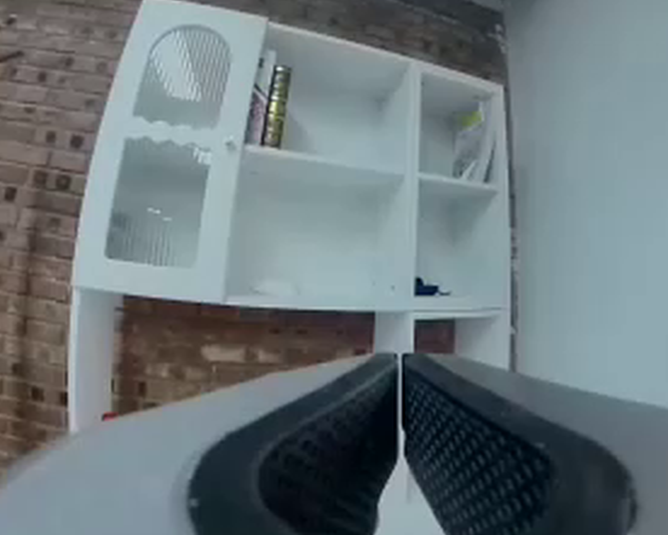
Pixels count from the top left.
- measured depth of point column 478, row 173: 91.4 cm
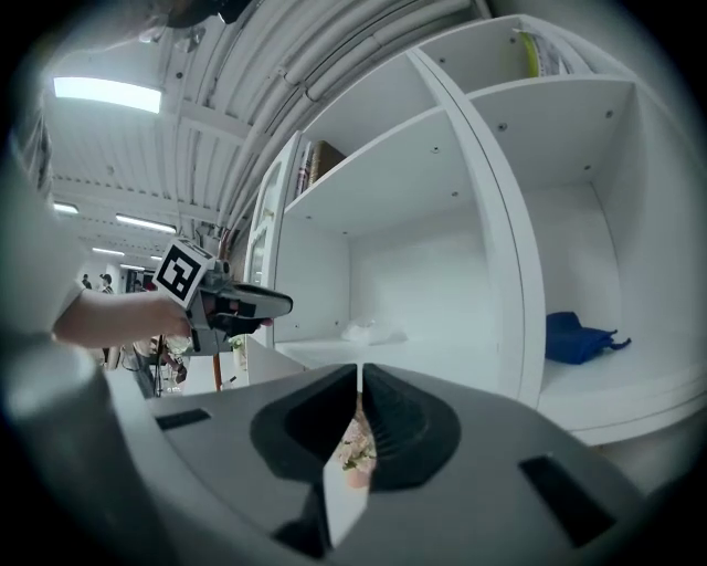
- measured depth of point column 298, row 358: 25.9 cm
